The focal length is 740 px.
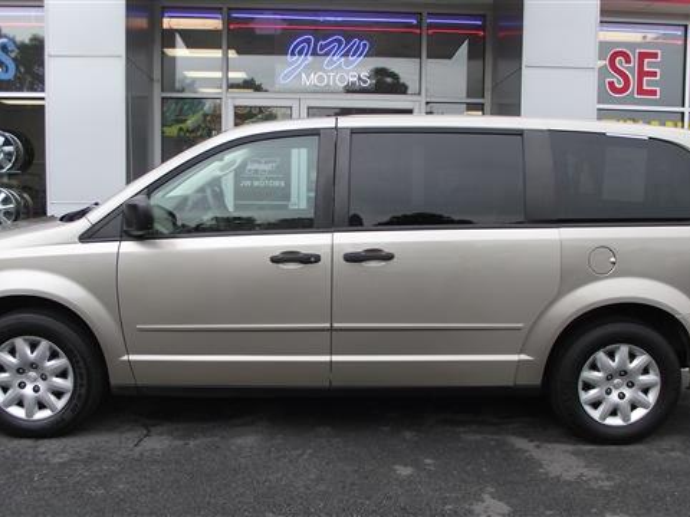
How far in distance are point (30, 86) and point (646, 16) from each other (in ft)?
26.7

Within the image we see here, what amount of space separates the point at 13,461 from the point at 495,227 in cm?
299

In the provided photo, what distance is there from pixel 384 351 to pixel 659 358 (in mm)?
1610

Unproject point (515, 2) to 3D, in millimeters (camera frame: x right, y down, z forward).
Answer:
(2058, -3101, 8996)

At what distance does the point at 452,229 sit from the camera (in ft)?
14.0

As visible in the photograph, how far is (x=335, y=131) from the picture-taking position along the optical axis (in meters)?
4.42

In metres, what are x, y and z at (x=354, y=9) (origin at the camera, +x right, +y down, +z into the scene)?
(0.12, -3.30, 9.84)

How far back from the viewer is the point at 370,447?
4.34 metres

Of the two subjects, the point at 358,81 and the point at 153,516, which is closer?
the point at 153,516

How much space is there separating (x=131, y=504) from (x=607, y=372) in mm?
2739

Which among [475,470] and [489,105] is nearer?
[475,470]

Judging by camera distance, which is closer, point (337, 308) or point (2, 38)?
point (337, 308)

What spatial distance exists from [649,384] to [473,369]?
104 centimetres

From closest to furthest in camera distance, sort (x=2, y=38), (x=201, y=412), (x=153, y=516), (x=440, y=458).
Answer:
(x=153, y=516), (x=440, y=458), (x=201, y=412), (x=2, y=38)

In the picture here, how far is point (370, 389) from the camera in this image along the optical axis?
4403mm

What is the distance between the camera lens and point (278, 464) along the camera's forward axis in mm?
4066

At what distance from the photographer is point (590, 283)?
429cm

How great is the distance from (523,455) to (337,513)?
130 cm

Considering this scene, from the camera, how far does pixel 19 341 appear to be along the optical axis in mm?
4289

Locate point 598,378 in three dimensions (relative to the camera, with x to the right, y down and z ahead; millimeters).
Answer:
(1490, 705, 4374)

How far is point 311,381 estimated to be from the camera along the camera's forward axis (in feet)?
14.3

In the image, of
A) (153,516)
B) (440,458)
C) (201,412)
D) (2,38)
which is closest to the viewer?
(153,516)

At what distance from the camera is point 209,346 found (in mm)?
4276
